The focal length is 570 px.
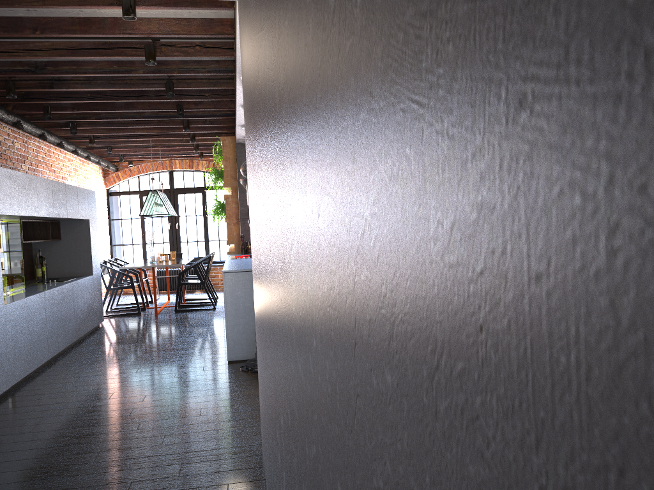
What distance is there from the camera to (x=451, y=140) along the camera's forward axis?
194 mm

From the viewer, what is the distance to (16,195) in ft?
15.9

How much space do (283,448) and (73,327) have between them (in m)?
5.77

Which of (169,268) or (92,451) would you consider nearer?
(92,451)

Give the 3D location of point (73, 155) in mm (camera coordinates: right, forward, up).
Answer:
(-4129, 9234, 1512)

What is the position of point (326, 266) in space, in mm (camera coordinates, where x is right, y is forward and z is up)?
(-1, 486, -15)

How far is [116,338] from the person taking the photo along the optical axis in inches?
260

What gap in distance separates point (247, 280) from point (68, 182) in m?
5.18

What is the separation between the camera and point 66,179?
8791mm

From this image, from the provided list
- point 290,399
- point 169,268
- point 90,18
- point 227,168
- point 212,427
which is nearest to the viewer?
point 290,399

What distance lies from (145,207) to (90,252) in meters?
1.51

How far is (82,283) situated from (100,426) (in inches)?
139

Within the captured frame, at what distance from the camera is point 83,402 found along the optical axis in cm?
415

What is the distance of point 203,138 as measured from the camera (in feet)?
29.8

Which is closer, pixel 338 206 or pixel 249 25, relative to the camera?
pixel 338 206

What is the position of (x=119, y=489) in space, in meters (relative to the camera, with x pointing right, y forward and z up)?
(-0.99, 2.72, -1.15)

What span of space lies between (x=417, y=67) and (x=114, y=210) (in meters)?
12.6

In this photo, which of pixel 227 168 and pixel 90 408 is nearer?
pixel 90 408

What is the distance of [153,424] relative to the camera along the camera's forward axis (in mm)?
3598

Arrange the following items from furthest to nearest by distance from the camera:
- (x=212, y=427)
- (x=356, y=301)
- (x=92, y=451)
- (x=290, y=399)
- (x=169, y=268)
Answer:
(x=169, y=268) > (x=212, y=427) > (x=92, y=451) > (x=290, y=399) > (x=356, y=301)

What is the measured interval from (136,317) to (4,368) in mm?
3732

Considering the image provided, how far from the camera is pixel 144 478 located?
2.82 metres

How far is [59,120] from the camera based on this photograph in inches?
268
